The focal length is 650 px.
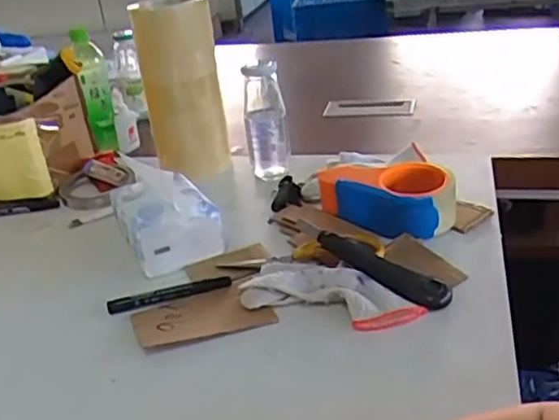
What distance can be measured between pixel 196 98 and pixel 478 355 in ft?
1.78

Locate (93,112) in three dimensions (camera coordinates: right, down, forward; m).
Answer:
(-0.305, -0.160, 1.051)

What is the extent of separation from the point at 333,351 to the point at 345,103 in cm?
66.5

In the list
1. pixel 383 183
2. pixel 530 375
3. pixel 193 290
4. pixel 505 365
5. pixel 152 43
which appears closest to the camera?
pixel 505 365

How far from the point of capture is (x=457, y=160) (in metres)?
0.96

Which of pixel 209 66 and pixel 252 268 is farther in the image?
pixel 209 66

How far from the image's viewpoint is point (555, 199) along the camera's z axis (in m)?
0.95

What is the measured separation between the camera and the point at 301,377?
1.858 ft

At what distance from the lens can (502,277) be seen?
2.133 feet

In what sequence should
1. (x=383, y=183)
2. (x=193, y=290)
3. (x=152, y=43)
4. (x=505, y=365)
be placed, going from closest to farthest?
(x=505, y=365)
(x=193, y=290)
(x=383, y=183)
(x=152, y=43)

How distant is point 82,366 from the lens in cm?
60.8

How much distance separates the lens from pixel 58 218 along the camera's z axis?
88.6cm

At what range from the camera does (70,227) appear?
856mm

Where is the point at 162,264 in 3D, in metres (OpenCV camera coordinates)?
(-0.133, 0.061, 0.730)

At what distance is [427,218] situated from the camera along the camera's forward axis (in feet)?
2.35

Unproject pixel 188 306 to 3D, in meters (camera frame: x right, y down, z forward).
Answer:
(-0.093, 0.099, 0.660)

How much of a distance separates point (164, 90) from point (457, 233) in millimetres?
460

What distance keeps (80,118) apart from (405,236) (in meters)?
0.56

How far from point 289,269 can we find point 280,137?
0.29m

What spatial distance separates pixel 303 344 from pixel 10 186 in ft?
1.78

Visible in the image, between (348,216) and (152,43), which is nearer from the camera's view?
(348,216)

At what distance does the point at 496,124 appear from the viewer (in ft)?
3.41
